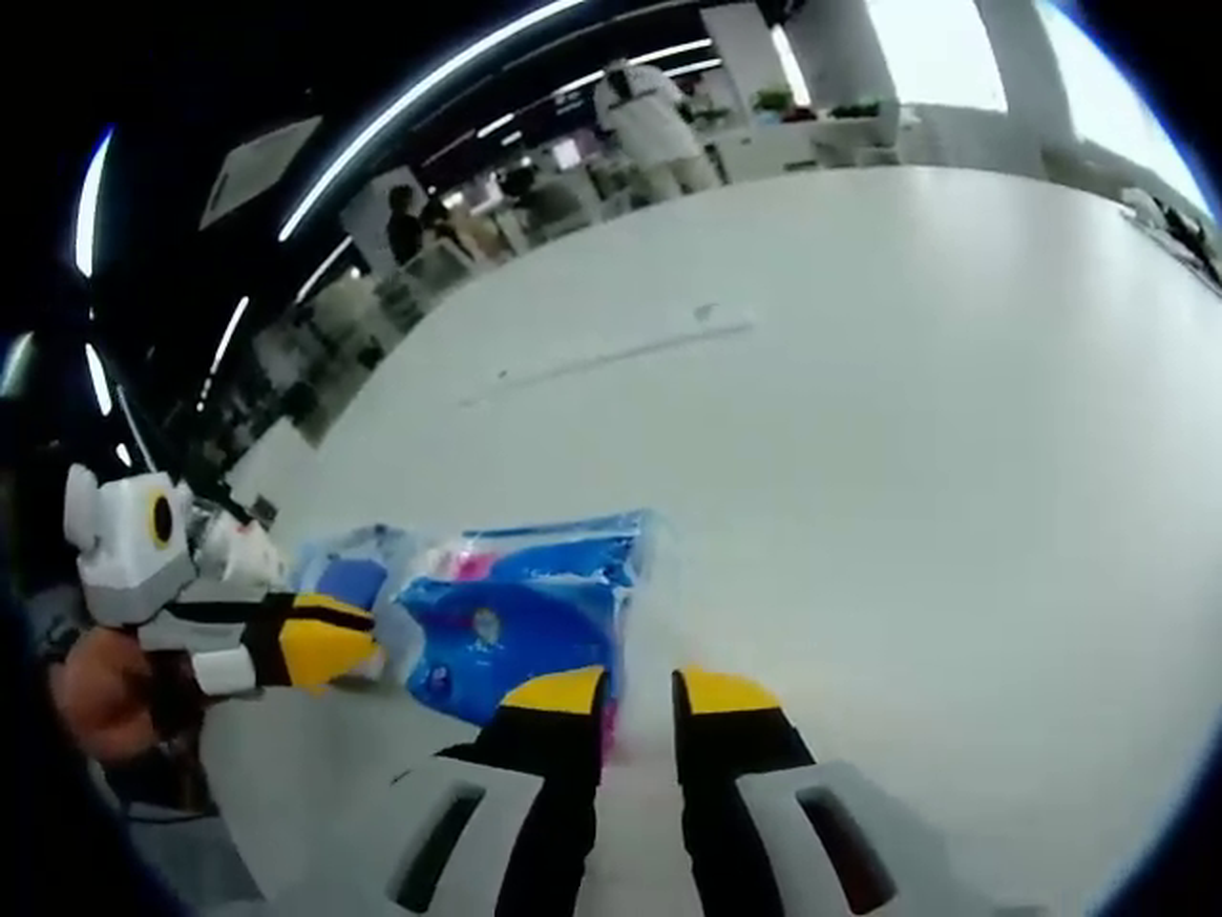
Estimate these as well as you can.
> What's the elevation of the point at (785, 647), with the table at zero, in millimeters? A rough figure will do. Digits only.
0
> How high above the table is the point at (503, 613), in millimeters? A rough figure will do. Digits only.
17
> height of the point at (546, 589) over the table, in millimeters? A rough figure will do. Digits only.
25
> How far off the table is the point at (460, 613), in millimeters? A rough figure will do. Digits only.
20
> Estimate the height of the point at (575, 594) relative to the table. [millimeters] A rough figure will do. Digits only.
27
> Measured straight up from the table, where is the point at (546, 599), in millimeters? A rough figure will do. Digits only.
23
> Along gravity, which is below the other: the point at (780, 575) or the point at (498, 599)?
point at (780, 575)
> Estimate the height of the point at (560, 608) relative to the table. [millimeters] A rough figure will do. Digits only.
21
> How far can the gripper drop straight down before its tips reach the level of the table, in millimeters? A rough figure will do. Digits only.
24
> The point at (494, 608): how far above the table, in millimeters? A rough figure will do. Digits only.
19
